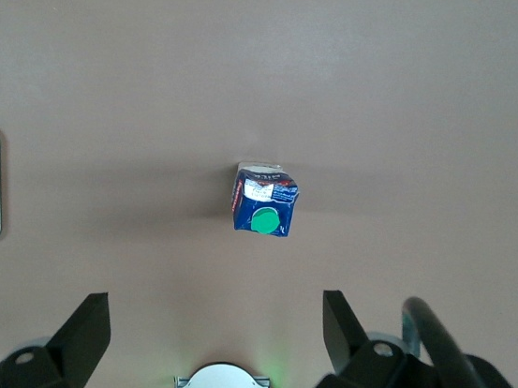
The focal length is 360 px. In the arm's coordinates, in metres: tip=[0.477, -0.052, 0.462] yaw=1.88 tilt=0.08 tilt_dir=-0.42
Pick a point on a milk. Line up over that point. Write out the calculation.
Milk: at (263, 201)
Going straight down, the gripper lands at: (245, 153)
Error right in the image ≈ 0.028 m
Error up in the image ≈ -0.029 m
Image right, in the arm's axes = (cos(yaw), sin(yaw)) = (cos(1.88), sin(1.88)) = (-0.304, 0.953)
Image up, in the arm's axes = (-sin(yaw), cos(yaw)) = (-0.953, -0.304)
Move = error right × image right + error up × image up = 0.028 × (-0.304, 0.953) + (-0.029) × (-0.953, -0.304) = (0.019, 0.036) m
Goal = tip + move = (0.477, -0.052) + (0.019, 0.036) = (0.496, -0.016) m
Distance to move = √(0.019² + 0.036²) = 0.041 m
Lined up to begin with (within 0.02 m)? 0.041 ≥ 0.02, so no
